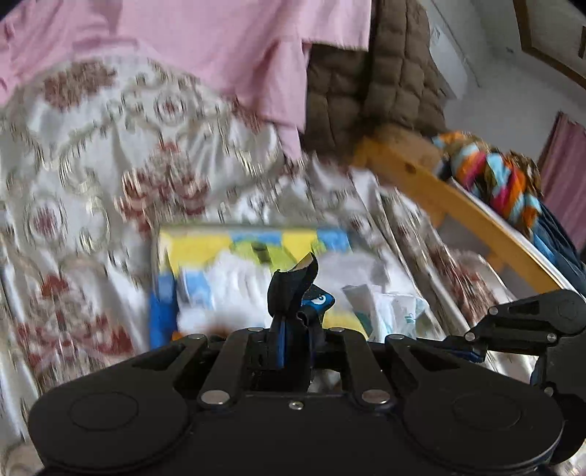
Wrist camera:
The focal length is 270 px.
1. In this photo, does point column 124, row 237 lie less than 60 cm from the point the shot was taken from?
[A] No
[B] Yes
B
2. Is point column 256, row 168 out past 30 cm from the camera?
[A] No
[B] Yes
B
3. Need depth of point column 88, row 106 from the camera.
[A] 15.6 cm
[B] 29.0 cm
B
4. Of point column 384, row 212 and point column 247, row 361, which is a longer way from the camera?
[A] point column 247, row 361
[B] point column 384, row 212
B
